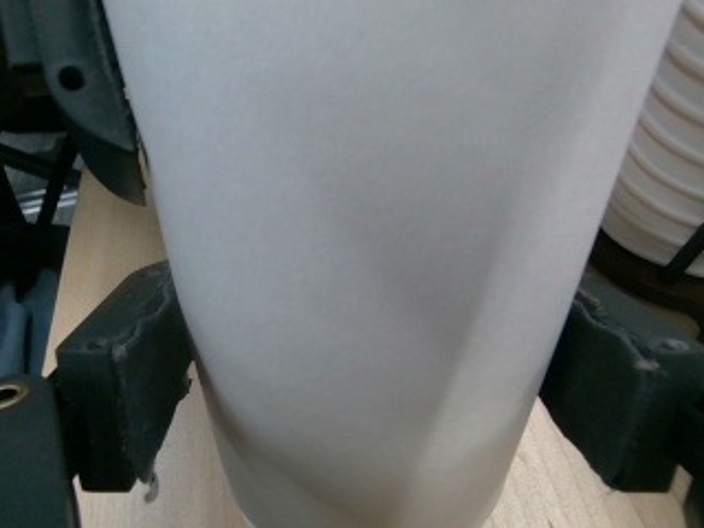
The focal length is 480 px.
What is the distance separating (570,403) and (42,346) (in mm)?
277

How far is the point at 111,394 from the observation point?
6.4cm

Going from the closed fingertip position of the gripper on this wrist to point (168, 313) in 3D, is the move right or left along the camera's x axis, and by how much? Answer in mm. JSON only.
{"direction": "left", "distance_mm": 31}

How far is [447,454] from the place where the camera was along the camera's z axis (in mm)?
74

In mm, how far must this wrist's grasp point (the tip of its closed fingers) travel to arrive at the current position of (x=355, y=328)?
54

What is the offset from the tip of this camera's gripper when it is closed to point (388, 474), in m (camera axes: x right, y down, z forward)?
(0.005, 0.026, -0.039)

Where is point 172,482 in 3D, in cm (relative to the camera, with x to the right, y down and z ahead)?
(-7.4, 9.0, 19.1)

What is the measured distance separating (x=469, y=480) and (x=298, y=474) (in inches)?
1.13

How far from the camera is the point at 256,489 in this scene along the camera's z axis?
0.085 meters

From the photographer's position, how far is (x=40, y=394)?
0.195ft

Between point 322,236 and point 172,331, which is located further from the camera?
point 172,331

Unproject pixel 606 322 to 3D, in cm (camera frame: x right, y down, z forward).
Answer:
(3.9, 0.9, 7.7)

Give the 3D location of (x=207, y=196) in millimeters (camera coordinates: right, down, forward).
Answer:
(-16, -8, 53)

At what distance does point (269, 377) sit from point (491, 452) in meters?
0.040

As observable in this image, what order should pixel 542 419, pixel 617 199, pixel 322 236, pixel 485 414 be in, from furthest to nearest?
pixel 617 199
pixel 542 419
pixel 485 414
pixel 322 236

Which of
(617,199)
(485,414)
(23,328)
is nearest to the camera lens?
(485,414)

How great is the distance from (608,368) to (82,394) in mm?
76

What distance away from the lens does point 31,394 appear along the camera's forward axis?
59 millimetres

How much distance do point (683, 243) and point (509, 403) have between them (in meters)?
0.176

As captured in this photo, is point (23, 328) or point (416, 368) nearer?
point (416, 368)

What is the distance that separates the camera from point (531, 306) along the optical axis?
63 mm

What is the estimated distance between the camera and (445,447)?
0.073m

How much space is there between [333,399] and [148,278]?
43 mm

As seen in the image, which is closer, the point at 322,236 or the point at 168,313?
the point at 322,236

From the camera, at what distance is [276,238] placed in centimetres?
5.3

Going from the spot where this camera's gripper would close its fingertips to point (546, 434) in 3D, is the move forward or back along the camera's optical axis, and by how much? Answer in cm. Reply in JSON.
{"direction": "forward", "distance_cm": 8.2}

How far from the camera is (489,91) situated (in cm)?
4.4
